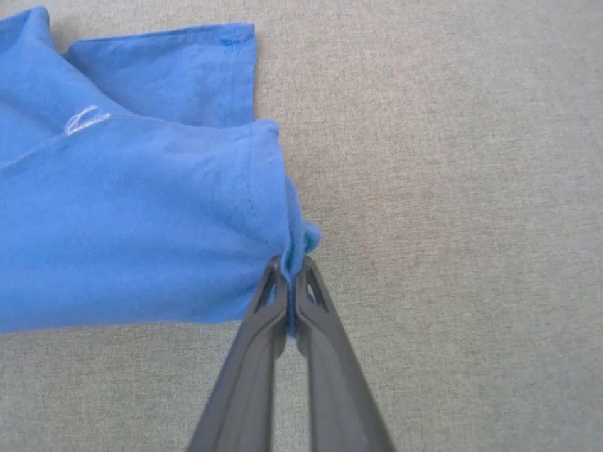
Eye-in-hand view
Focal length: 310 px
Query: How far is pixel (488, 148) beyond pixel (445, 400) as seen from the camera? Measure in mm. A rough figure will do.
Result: 29 millimeters
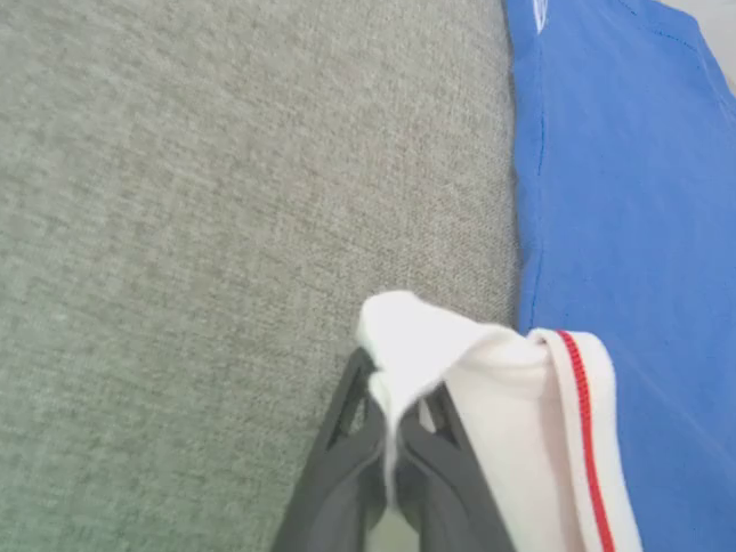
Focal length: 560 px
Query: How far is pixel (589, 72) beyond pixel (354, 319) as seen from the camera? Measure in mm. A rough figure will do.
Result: 74 millimeters
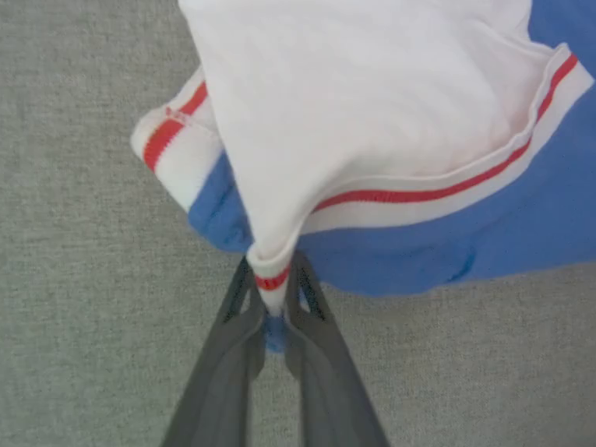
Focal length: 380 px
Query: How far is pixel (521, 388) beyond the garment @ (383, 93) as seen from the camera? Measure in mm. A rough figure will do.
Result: 44 millimeters
